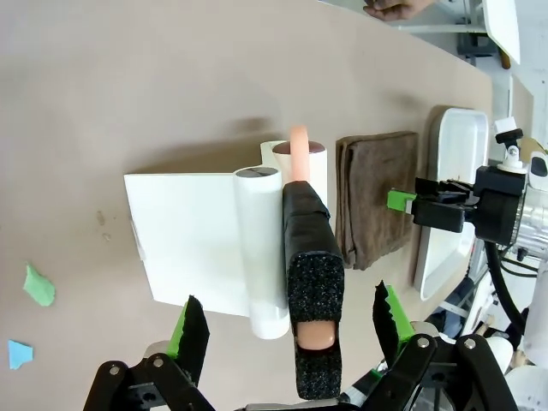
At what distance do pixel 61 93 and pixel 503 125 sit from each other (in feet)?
1.302

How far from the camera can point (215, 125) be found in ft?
0.747

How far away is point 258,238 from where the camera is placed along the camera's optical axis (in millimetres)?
166

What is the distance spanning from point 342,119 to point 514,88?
1.868 m

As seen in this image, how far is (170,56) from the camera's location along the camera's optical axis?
188 millimetres

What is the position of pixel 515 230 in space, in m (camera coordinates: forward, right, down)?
(0.261, 0.248, 0.010)

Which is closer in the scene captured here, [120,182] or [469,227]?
[120,182]

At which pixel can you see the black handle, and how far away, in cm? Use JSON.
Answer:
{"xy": [312, 282], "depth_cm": 10.6}

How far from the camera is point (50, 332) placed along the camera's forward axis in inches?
7.08

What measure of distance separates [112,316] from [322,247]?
7.62 inches

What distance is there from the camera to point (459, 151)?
556mm

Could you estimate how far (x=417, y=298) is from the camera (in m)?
0.610

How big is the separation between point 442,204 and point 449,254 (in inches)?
17.80

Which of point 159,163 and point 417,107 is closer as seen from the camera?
point 159,163

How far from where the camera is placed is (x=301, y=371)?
0.122 meters

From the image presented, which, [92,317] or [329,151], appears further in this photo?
[329,151]

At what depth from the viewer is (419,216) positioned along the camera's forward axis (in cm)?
31.5

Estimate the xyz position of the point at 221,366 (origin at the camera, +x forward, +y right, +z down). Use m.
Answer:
(0.302, -0.063, 0.155)
